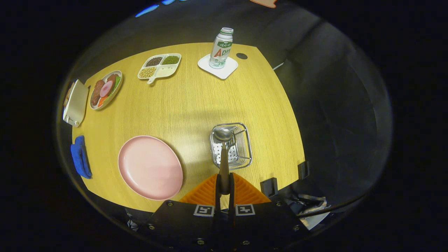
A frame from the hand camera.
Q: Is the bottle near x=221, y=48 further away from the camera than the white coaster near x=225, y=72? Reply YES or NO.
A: NO
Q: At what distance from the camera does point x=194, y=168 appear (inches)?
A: 10.9 in
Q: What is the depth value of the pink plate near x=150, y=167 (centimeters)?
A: 23.4 cm
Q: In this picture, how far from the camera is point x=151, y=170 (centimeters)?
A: 23.2 cm
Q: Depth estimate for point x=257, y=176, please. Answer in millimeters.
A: 313 mm
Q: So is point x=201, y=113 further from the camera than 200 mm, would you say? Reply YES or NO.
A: YES
